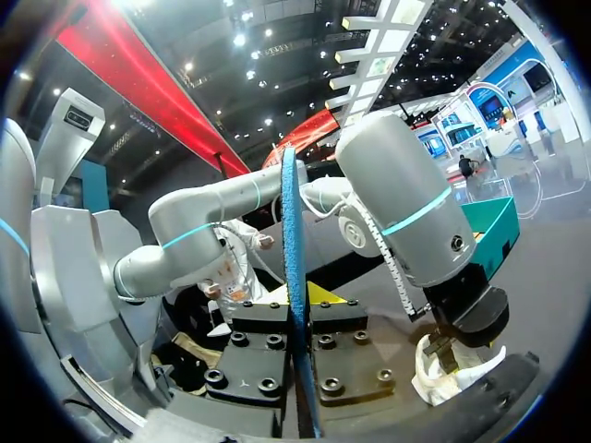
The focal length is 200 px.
> In this picture, how far from the camera is the spot at pixel (x=213, y=155)?
6.08 meters.
> Depth reading at the spot at pixel (x=221, y=91)?
4.55 meters.
> How far into the scene is the spot at pixel (x=314, y=86), counting from the camera?
5.57 meters.
